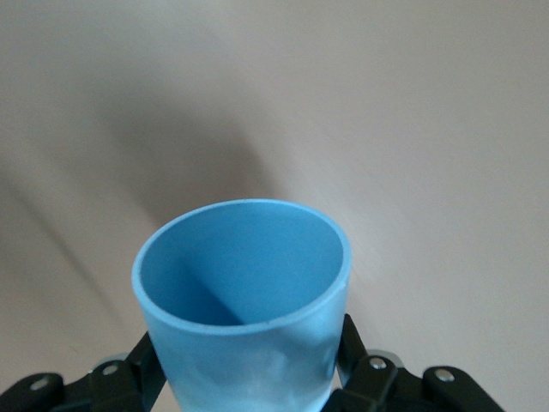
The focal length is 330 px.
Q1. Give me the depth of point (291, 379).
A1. Point (291, 379) has a depth from the camera of 10.9 cm.

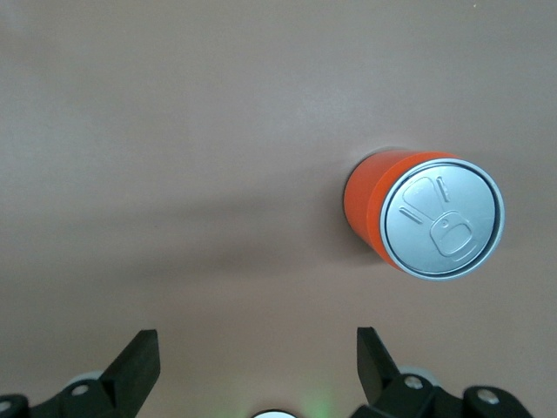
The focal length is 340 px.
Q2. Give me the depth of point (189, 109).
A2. Point (189, 109) has a depth from the camera of 60.4 cm.

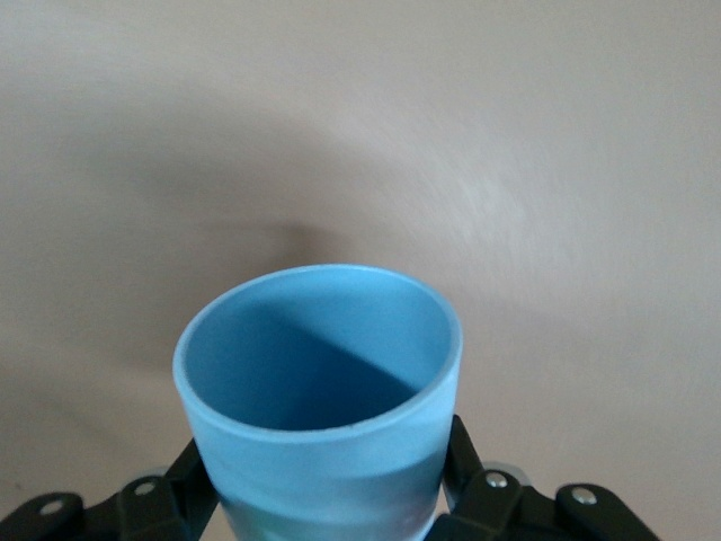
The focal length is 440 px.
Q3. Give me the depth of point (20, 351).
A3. Point (20, 351) has a depth from the camera of 22.8 cm.

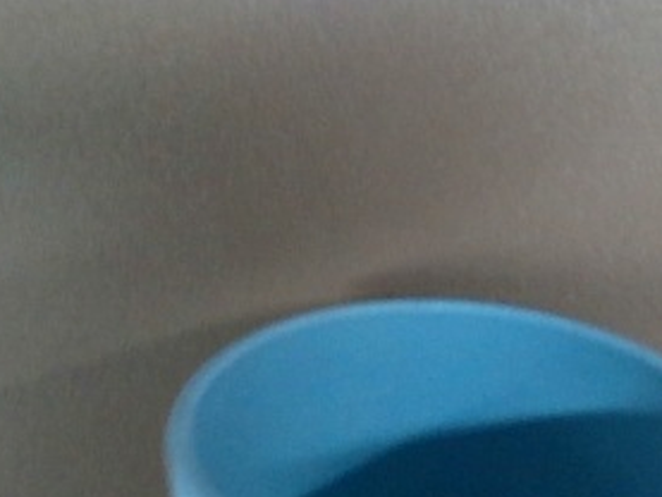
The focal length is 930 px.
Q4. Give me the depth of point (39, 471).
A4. Point (39, 471) has a depth from the camera of 16.5 cm.

